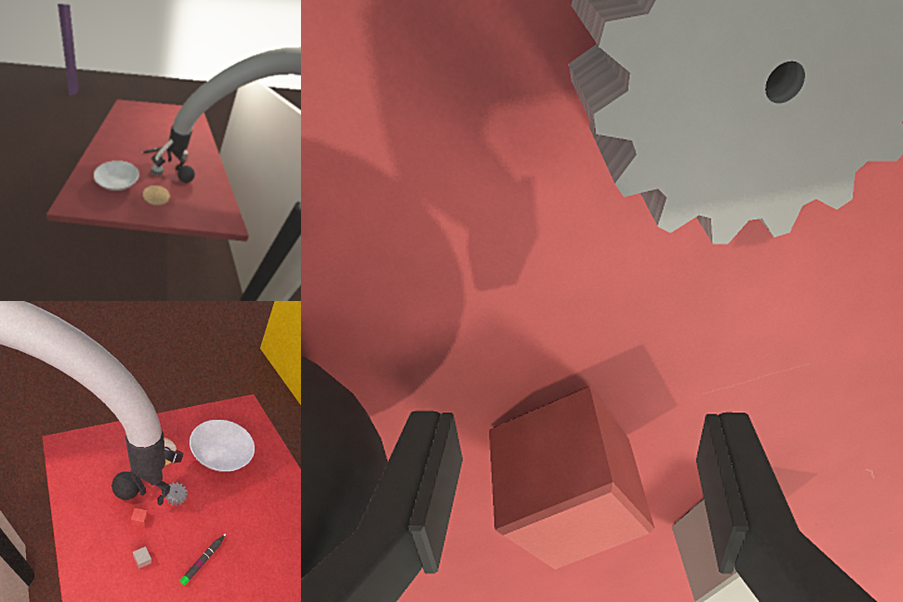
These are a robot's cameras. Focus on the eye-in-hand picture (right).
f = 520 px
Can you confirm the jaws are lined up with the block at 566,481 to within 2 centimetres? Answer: no
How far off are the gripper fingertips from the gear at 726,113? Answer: about 5.8 centimetres
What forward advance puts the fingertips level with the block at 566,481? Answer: about 1.2 centimetres
